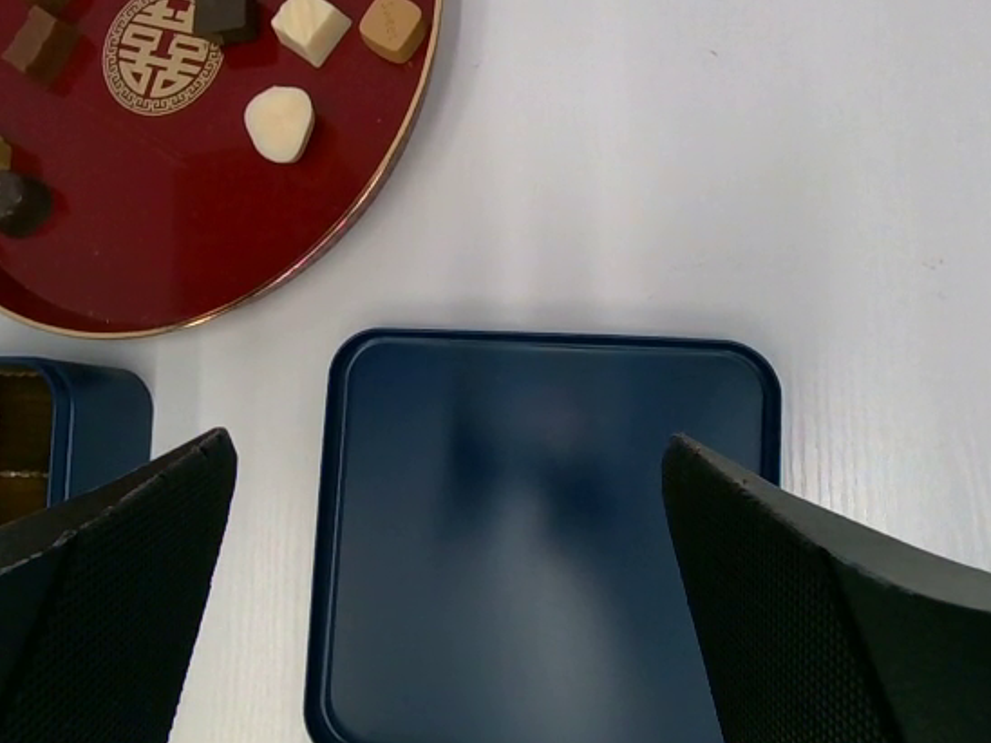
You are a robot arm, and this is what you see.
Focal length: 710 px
A lid slides in horizontally and hides the dark cube @ (225, 2) only after hiding the blue lid. From which side of the image does it enter: left or right? right
Suppose the blue lid gets packed so it sits right over the gold emblem. In the photo, does the blue lid move left or right? left
Pushing a blind up over this picture from the bottom, which disappears first: the blue lid or the dark cube @ (225, 2)? the blue lid
